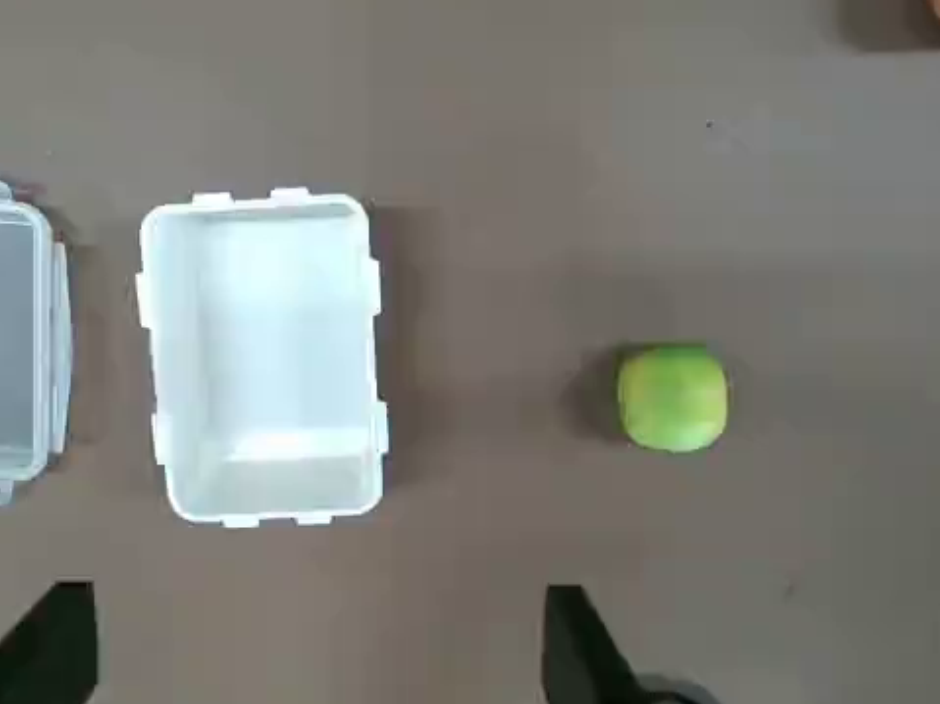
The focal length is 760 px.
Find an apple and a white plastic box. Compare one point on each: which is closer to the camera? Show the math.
Apple: at (674, 401), depth ≈ 54.9 cm
White plastic box: at (260, 357), depth ≈ 61.6 cm
Comparison: 54.9 < 61.6
Closer: apple
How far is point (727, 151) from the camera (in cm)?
58.4
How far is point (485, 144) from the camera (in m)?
0.586
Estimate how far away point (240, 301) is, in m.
0.608
